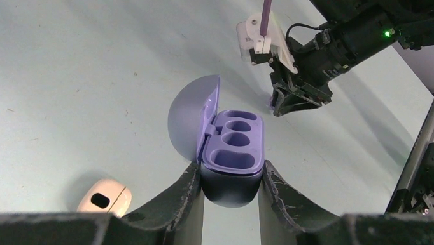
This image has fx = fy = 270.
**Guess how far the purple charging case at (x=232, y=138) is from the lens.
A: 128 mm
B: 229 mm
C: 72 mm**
A: 128 mm

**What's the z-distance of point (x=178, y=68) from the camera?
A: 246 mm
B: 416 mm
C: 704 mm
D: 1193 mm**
B: 416 mm

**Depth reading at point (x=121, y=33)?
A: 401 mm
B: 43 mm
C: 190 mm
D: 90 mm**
A: 401 mm

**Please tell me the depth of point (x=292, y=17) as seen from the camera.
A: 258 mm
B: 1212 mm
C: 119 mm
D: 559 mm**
D: 559 mm

